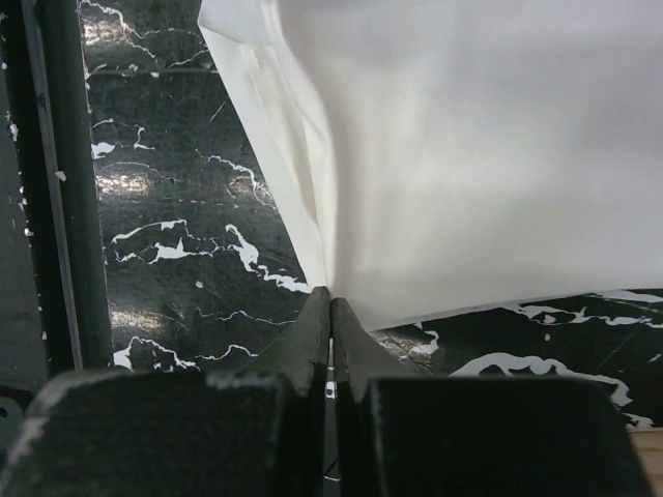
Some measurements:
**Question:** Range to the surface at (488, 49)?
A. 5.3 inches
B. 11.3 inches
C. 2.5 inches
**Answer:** A. 5.3 inches

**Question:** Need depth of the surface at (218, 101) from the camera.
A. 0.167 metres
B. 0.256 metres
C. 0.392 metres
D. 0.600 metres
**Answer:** A. 0.167 metres

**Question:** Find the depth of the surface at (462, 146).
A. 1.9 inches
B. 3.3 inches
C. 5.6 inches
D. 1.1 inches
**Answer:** C. 5.6 inches

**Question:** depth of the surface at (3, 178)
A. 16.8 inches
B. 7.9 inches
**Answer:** B. 7.9 inches

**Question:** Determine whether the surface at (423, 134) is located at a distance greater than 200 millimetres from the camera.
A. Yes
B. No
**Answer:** B. No

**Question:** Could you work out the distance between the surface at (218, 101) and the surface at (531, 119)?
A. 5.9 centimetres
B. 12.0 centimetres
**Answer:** B. 12.0 centimetres

